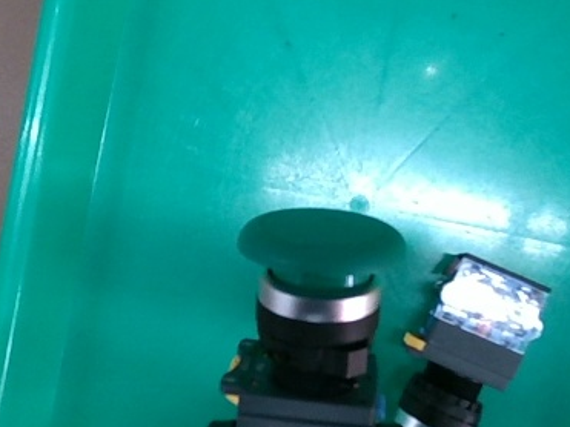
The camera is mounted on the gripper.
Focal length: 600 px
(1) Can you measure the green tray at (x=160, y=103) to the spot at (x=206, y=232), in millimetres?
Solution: The straight-line distance between the green tray at (x=160, y=103) and the spot at (x=206, y=232) is 55 mm.
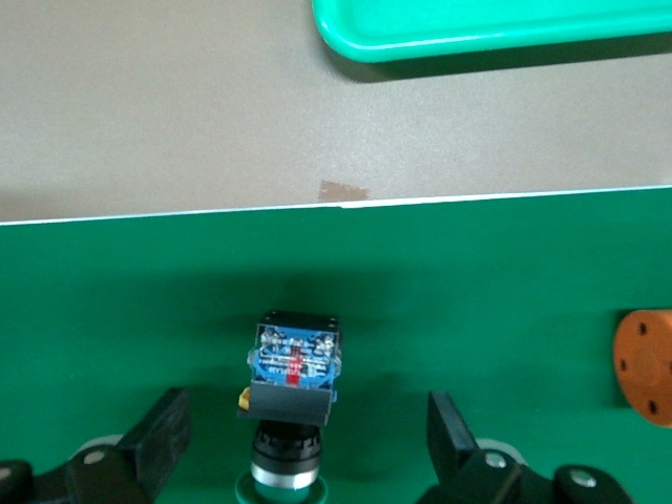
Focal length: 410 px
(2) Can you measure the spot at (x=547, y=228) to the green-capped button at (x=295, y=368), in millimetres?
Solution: The straight-line distance between the spot at (x=547, y=228) and the green-capped button at (x=295, y=368) is 122 mm.
